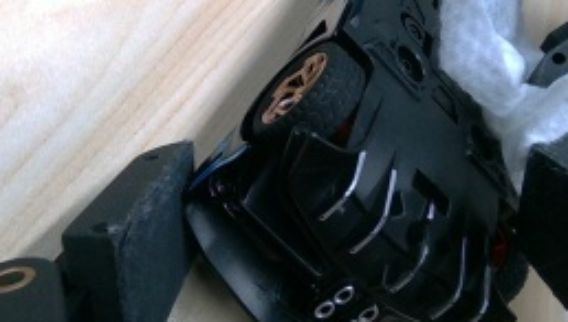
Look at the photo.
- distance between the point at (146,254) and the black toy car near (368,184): 3.5 centimeters.
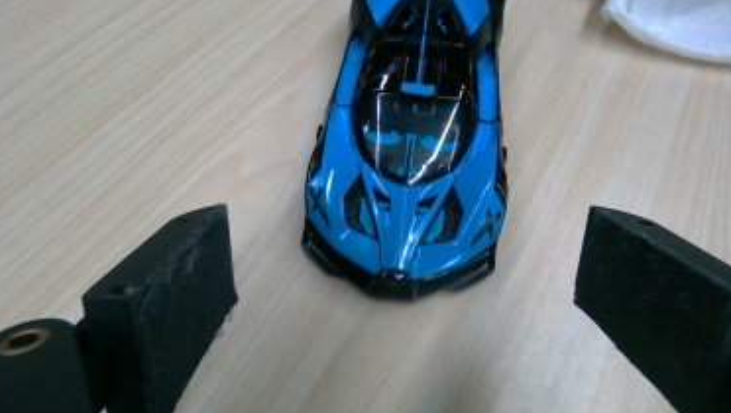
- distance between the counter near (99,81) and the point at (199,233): 16.1 centimeters.
